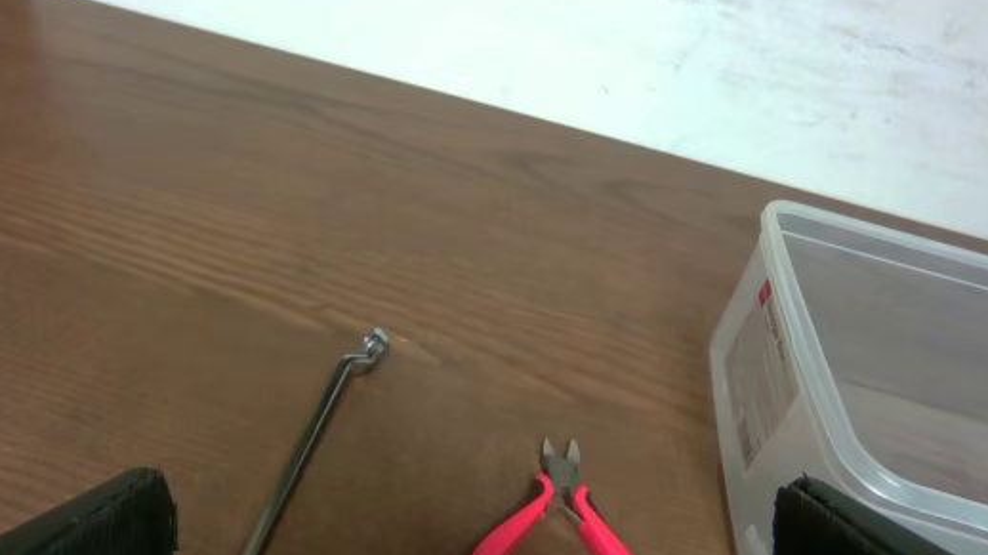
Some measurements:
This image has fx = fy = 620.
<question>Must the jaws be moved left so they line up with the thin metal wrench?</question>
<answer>yes</answer>
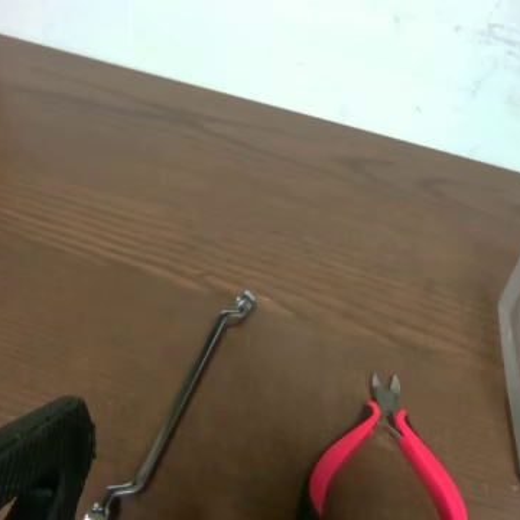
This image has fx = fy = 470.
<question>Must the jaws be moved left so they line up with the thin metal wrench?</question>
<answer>yes</answer>
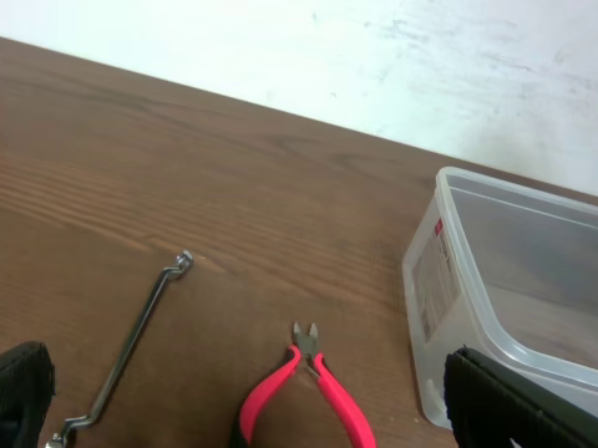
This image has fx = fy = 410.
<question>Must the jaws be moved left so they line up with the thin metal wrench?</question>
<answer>yes</answer>
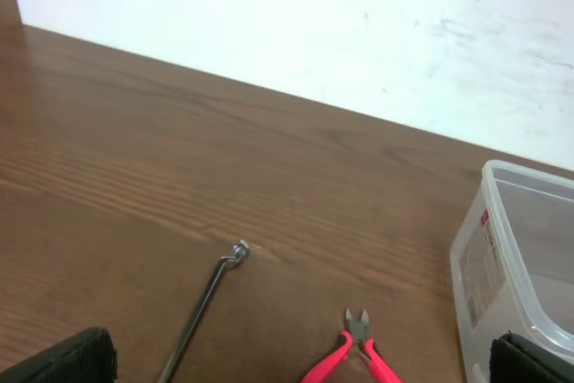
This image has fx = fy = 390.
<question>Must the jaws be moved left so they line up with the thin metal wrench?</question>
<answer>yes</answer>
